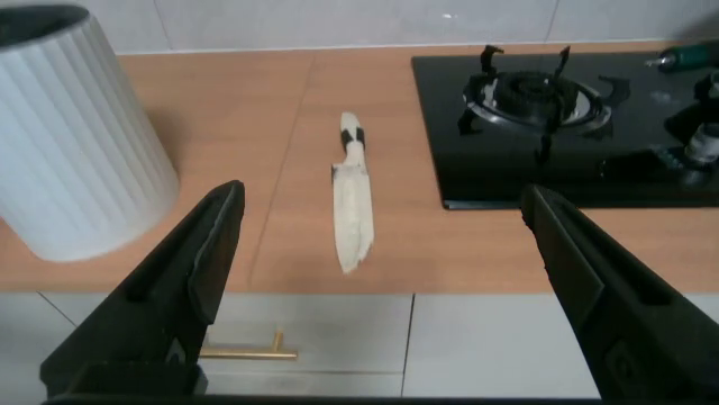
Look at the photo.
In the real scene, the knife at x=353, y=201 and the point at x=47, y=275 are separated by 31.7 centimetres, point to point.
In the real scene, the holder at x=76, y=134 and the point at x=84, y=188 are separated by 5.2 centimetres, point to point.
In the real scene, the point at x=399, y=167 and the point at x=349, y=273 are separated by 16.3 centimetres, point to point.
